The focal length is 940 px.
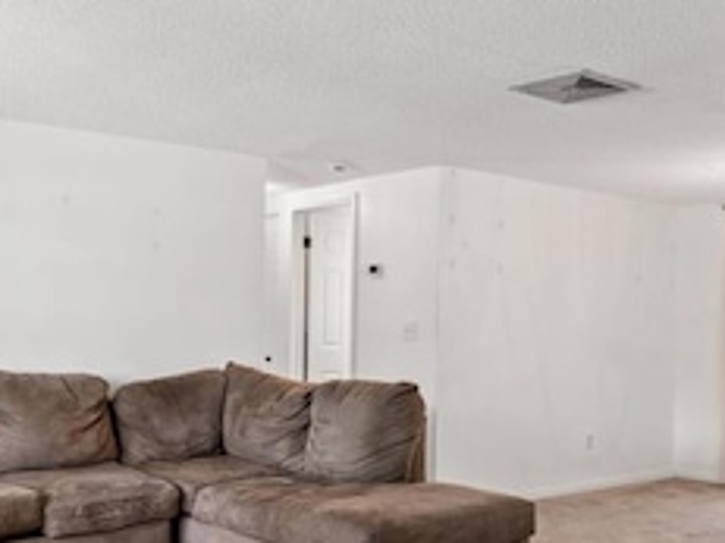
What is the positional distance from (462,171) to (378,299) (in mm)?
1072

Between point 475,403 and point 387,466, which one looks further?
point 475,403

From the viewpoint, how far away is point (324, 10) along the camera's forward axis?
10.1 feet

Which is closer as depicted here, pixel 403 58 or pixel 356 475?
pixel 403 58

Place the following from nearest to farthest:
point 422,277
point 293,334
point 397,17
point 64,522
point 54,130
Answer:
point 397,17
point 64,522
point 54,130
point 422,277
point 293,334

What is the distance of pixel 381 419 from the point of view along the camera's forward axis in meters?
4.34

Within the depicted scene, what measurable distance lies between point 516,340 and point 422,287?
822 mm

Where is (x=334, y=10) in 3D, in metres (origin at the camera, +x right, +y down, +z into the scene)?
(-0.09, -0.84, 3.09)

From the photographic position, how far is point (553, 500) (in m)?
6.39

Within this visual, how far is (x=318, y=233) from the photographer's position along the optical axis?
728cm

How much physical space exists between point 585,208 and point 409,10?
13.8ft

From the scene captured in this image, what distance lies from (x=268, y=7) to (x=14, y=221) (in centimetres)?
244

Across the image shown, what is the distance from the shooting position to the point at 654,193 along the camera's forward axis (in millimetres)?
6926

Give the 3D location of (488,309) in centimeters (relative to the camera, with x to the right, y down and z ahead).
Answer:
(85, 26, 629)

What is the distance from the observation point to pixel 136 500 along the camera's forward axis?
414 centimetres

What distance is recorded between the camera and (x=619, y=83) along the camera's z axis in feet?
12.7

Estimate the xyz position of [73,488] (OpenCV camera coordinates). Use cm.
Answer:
(-124, 94, 403)

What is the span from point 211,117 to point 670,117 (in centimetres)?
222

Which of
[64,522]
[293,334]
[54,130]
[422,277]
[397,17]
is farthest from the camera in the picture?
[293,334]

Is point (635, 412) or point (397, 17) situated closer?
point (397, 17)

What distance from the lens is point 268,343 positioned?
23.6 ft

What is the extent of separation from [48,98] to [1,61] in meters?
0.62

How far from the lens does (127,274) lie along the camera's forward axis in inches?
209
